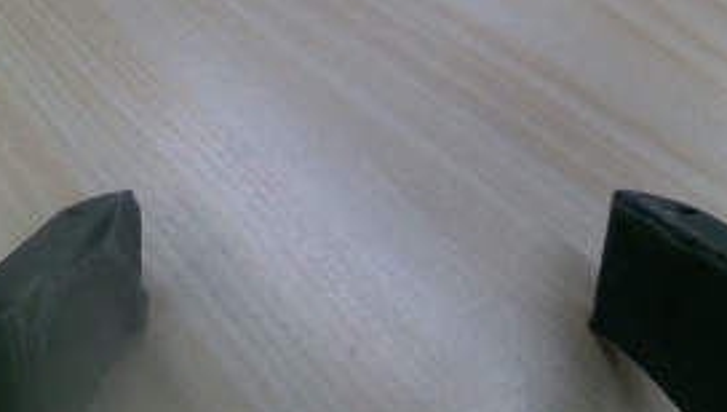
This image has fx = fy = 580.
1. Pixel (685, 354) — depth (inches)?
3.1 in
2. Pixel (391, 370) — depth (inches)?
4.0 in
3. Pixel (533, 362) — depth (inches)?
4.1 in
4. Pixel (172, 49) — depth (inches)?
5.1 in
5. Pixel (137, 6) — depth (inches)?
5.3 in
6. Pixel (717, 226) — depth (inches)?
3.1 in
